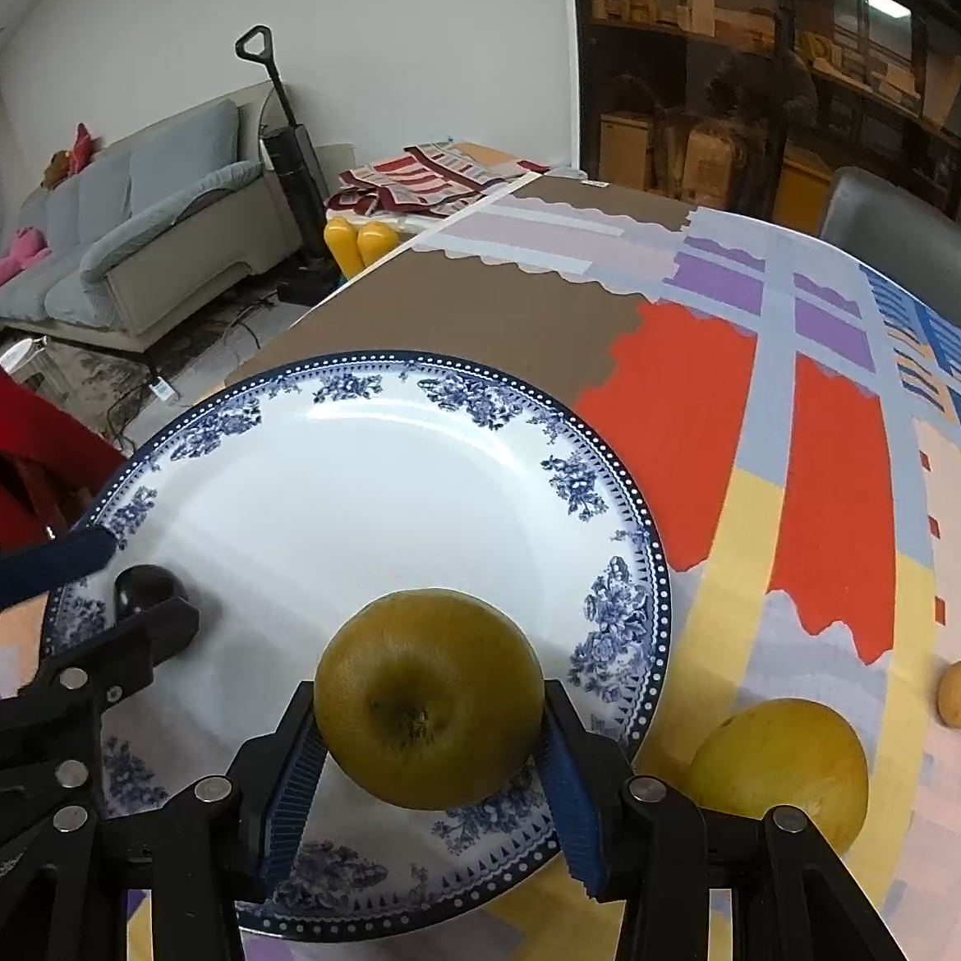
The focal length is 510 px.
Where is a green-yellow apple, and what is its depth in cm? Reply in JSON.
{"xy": [428, 698], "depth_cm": 9.0}
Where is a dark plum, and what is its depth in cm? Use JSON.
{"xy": [144, 589], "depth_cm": 14.0}
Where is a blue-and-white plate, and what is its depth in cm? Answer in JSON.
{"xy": [389, 485], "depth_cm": 18.0}
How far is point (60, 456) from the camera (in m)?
0.296
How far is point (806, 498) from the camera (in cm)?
16.2
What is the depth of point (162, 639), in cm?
13.3
